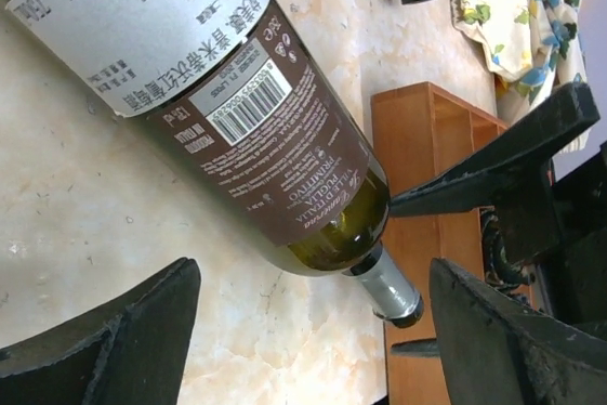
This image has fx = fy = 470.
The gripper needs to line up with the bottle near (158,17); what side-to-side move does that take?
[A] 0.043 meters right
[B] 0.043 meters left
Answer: [B] 0.043 meters left
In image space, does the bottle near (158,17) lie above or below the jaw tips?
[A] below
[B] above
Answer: [B] above
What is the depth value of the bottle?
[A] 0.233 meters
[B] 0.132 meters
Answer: [B] 0.132 meters
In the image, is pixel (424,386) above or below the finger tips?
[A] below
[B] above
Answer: [A] below
